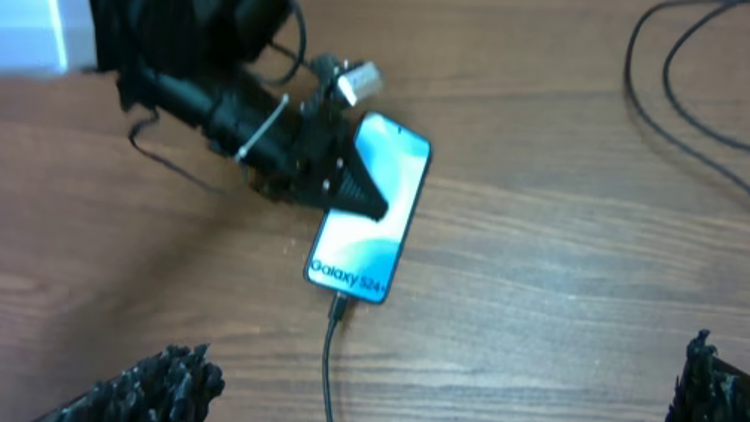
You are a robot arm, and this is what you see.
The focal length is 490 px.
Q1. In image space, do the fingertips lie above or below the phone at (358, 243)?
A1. The fingertips appear below the phone at (358, 243) in the image.

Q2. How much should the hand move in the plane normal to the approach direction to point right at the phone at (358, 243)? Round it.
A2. The gripper should go 8 centimetres to the left and 13 centimetres down.

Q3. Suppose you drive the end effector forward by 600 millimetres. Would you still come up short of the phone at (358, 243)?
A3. no

